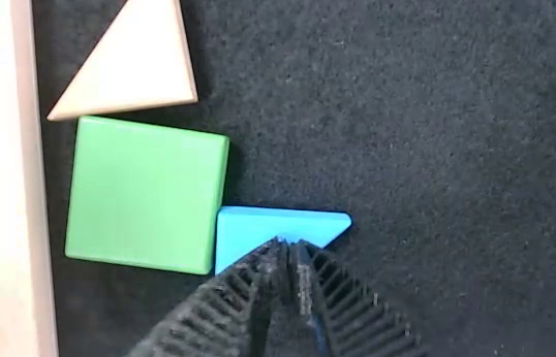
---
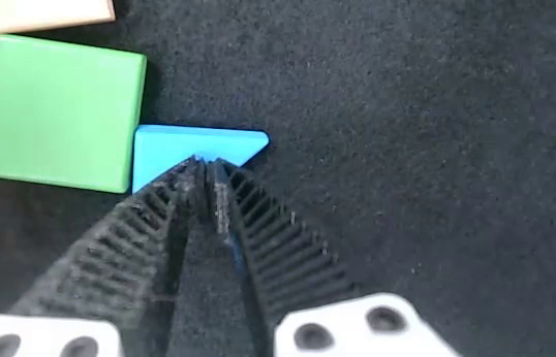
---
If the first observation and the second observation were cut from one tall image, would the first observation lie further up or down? up
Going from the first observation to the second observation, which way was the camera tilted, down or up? down
